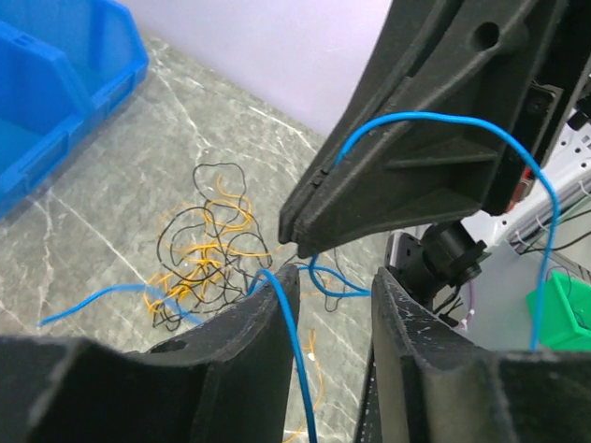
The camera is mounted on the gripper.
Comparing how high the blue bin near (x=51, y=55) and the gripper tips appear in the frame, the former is higher.
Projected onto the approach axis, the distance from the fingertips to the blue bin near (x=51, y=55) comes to 308 millimeters.
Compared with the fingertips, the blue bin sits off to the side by 303 millimeters to the left.
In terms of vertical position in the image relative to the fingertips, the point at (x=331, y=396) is further down.
